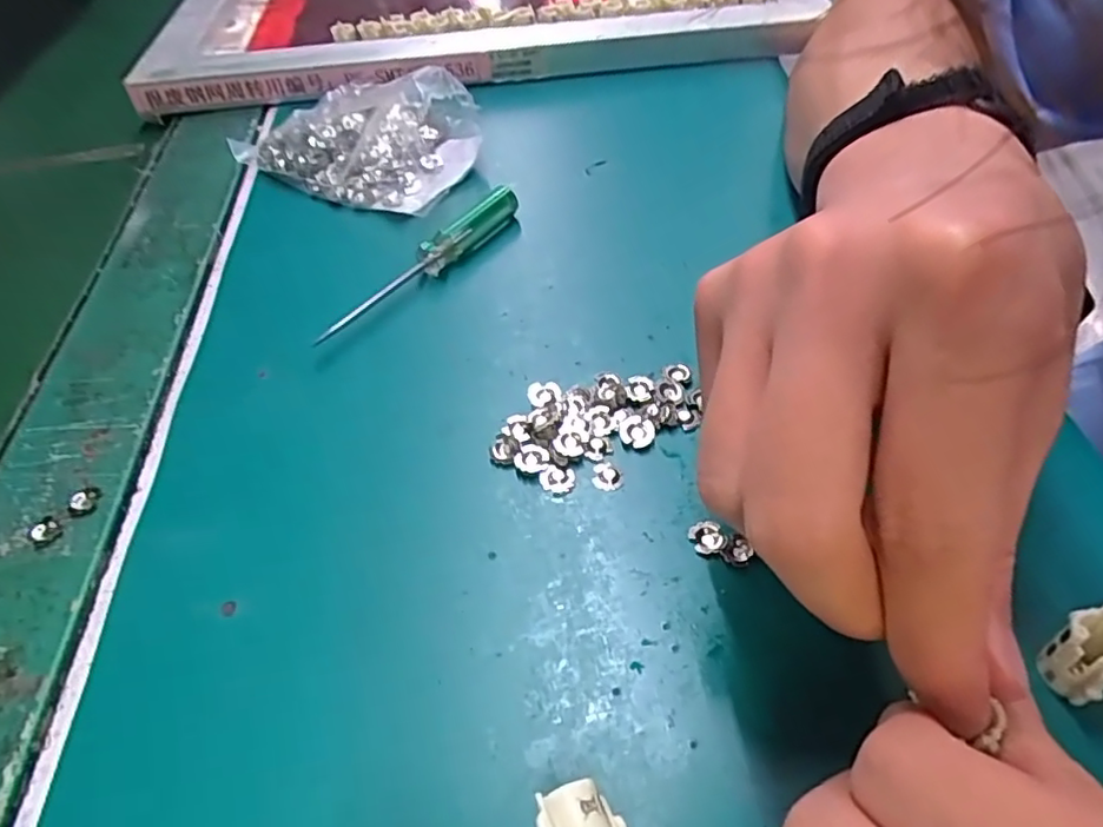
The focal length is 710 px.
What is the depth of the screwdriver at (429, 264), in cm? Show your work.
Opposite edges: (316, 345), (514, 194)
Physical size across the line of sight ≈ 10.5 cm
Size in the image = √((514 - 316)² + (345 - 194)²) = 249 px
Depth = focal length · physical size / size in the image = 710 · 10.5 / 249 = 29.9 cm
